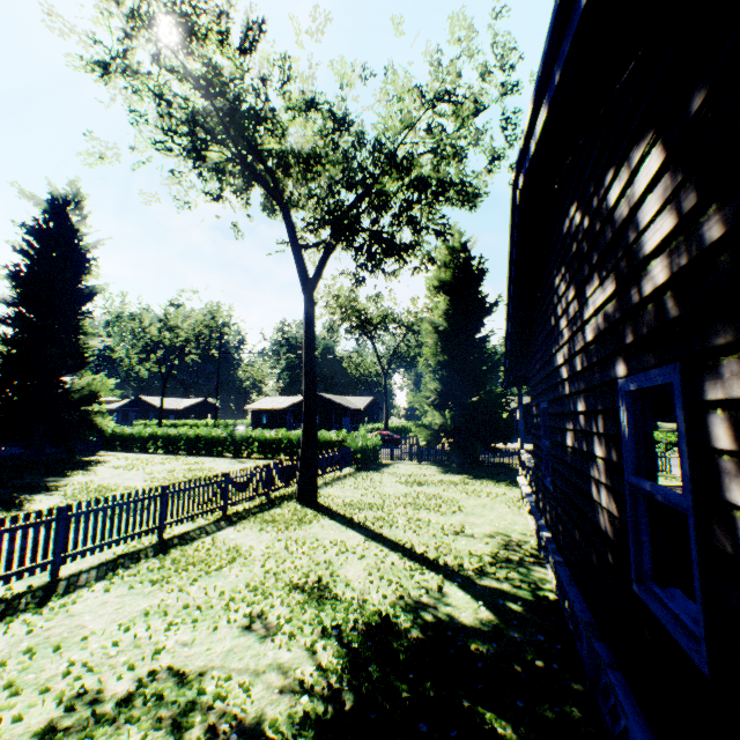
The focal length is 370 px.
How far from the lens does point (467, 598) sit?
263 inches

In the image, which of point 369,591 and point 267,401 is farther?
point 267,401

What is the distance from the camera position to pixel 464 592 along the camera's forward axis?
6.91 m

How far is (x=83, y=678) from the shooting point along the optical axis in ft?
15.0

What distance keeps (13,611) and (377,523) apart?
26.5 ft

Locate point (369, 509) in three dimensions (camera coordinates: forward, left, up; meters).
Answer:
(12.91, 0.02, -4.86)

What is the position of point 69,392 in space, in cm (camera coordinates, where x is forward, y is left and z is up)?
(2605, 2112, -159)

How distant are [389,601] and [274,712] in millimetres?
2676

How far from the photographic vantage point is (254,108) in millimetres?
12000

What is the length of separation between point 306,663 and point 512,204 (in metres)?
7.19

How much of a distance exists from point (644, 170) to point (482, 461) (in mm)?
24494

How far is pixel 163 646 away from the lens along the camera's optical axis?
202 inches

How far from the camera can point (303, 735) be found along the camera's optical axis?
148 inches

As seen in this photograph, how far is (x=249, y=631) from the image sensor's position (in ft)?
18.3

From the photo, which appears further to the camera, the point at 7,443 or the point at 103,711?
the point at 7,443

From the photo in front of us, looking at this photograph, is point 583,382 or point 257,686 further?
point 257,686

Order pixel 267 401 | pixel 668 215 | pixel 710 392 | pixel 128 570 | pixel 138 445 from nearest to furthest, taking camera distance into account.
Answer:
pixel 710 392 → pixel 668 215 → pixel 128 570 → pixel 138 445 → pixel 267 401

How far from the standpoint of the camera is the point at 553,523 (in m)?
6.54

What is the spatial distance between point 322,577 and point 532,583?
4170 mm

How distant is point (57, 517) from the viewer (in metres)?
7.43

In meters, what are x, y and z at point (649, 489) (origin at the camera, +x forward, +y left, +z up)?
(2.48, -1.87, -0.80)

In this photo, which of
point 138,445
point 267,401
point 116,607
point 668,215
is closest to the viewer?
point 668,215

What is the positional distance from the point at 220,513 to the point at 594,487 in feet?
37.2
